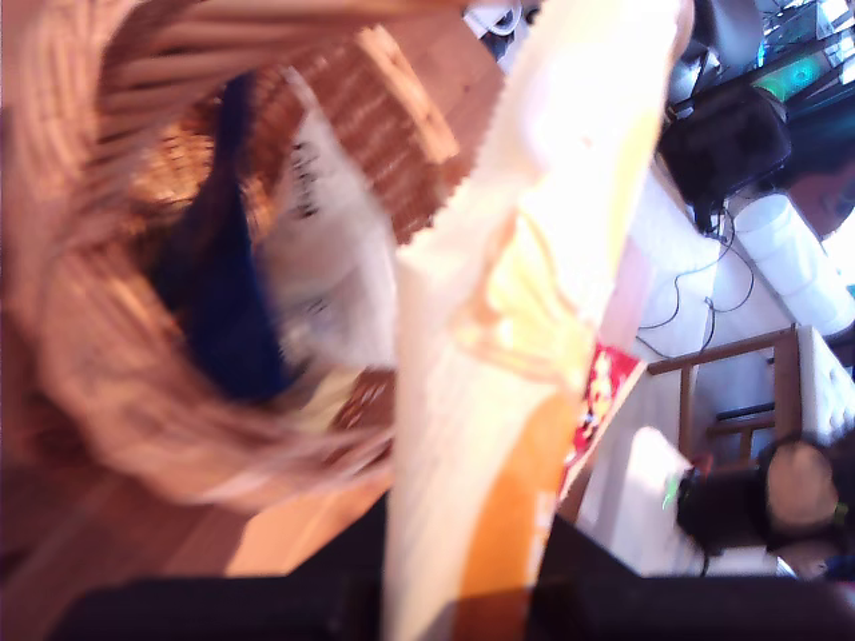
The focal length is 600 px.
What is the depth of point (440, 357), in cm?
7.3
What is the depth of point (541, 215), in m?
0.075
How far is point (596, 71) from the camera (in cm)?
7.5
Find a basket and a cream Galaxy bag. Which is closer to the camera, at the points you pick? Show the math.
Basket: pixel (150, 406), depth: about 18.8 cm
Cream Galaxy bag: pixel (505, 286), depth: about 7.3 cm
Depths: 7.3 < 18.8
Closer: cream Galaxy bag
